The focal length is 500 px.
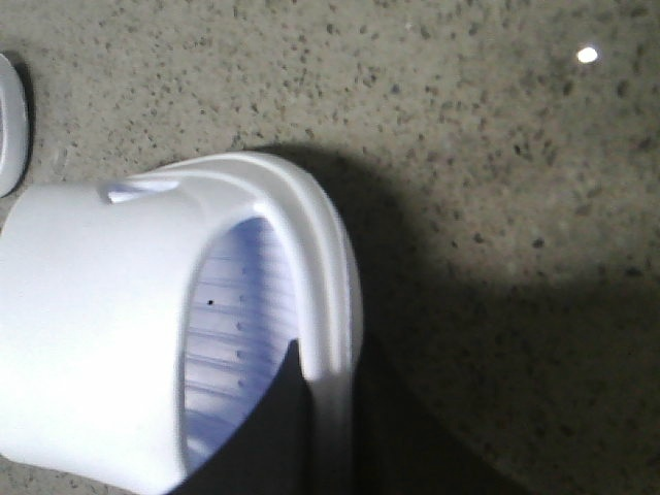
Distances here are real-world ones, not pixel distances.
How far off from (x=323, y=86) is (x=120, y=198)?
0.069 meters

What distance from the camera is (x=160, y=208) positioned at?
0.133m

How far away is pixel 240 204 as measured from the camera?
122 millimetres

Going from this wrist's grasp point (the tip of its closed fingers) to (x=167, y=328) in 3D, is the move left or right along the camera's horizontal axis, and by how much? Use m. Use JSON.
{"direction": "left", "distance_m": 0.039}

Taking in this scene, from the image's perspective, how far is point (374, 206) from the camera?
0.464 ft

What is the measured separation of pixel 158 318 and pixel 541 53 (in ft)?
0.350

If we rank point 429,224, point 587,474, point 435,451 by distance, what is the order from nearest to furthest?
point 435,451
point 587,474
point 429,224

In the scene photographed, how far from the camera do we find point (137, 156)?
0.701 feet

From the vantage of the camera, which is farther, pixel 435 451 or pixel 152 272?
pixel 152 272

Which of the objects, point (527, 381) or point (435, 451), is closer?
point (435, 451)

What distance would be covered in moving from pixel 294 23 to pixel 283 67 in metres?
0.014

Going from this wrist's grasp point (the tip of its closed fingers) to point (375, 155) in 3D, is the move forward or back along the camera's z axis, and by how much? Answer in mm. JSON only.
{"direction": "forward", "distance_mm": 24}

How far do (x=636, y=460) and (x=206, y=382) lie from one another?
0.365ft

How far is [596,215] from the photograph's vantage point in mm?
108

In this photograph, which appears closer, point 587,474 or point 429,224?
point 587,474

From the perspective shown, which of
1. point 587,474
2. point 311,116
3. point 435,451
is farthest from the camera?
point 311,116

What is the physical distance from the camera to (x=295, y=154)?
6.29 inches

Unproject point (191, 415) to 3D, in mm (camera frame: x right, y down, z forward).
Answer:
(-42, 53, 150)

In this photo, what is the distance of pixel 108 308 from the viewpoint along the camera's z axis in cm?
12.5

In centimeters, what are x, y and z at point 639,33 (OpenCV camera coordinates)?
(6.2, -4.1, 10.3)

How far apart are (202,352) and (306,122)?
7.8 cm

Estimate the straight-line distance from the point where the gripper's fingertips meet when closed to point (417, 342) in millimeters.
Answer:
26

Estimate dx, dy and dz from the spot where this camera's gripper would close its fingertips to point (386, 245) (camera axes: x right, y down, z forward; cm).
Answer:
(1.4, -2.9, 2.2)

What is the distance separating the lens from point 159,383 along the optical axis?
115 millimetres

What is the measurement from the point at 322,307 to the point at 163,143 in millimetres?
132

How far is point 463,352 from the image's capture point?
0.125 metres

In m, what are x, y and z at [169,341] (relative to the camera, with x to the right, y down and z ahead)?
(-0.037, 0.024, 0.116)
